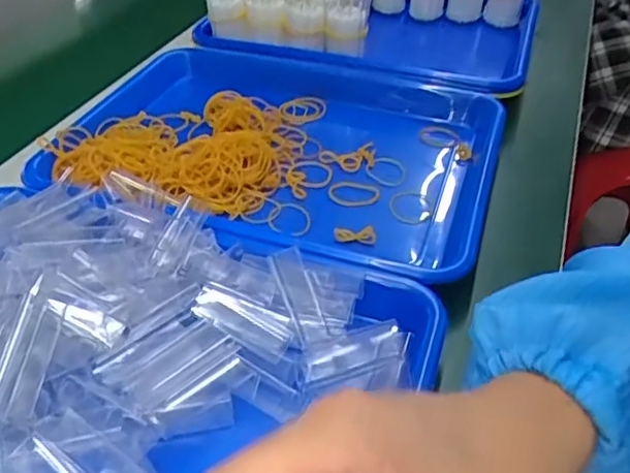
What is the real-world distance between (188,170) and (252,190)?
0.049 metres

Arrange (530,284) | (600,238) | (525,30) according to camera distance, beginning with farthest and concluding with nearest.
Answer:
1. (600,238)
2. (525,30)
3. (530,284)

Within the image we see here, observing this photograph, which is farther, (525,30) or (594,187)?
(594,187)

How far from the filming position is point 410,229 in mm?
443

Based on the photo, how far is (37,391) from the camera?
30.1cm

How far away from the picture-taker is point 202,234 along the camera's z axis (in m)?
0.385

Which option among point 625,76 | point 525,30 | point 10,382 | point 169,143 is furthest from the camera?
point 625,76

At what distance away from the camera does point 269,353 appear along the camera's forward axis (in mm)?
336

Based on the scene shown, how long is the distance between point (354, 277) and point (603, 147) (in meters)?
0.839

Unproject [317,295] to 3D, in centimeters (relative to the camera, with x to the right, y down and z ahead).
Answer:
(0.1, 3.4, 35.3)

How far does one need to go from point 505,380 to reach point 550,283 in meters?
0.060

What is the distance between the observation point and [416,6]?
0.754 m

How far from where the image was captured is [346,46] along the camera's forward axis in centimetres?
57.7

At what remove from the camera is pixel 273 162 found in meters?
0.483

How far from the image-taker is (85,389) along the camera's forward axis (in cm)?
31.3

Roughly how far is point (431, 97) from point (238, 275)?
0.931 feet

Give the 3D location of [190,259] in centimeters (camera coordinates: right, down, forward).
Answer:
(-7.2, 1.3, 36.1)

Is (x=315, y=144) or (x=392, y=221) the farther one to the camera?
(x=315, y=144)

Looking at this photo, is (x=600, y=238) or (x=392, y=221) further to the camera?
(x=600, y=238)

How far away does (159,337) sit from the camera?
328mm

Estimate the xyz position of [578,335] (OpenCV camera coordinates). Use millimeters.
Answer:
(97, 36, 228)

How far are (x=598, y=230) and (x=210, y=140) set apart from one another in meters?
1.282

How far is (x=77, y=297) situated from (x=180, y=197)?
0.439 feet
